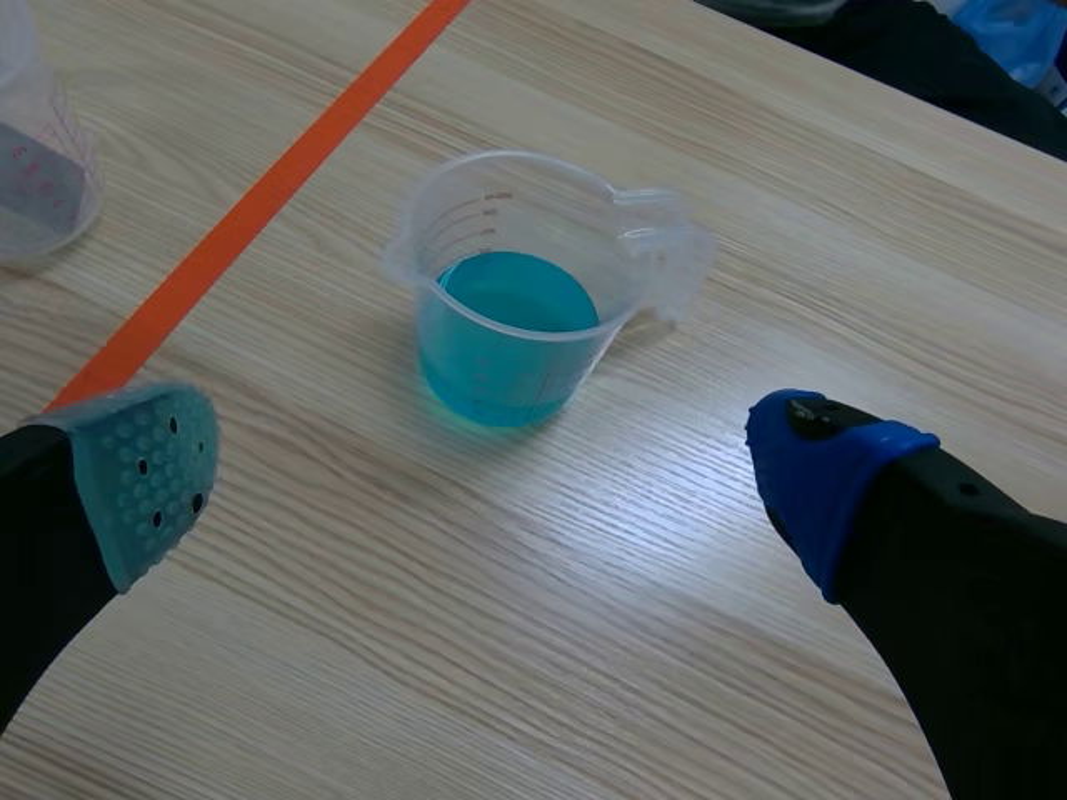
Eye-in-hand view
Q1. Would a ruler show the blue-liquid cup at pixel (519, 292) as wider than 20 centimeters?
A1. No

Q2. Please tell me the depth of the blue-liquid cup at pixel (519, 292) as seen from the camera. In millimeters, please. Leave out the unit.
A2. 290

